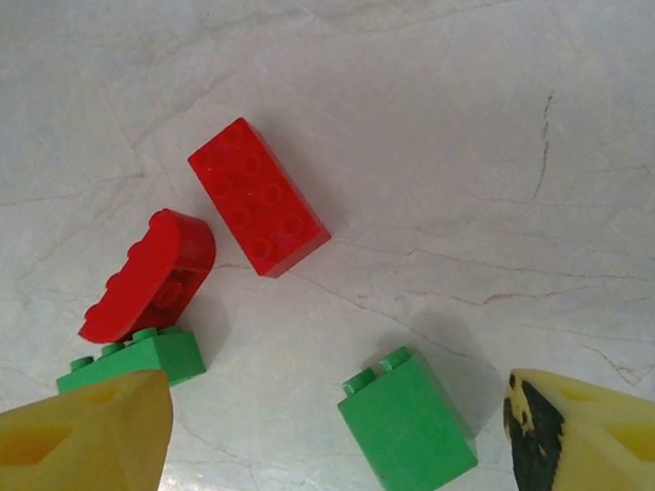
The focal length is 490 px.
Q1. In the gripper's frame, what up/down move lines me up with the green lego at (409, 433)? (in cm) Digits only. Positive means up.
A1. -6.4

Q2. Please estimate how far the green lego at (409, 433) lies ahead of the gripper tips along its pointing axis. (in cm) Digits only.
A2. 4.3

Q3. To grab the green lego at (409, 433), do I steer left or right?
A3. right

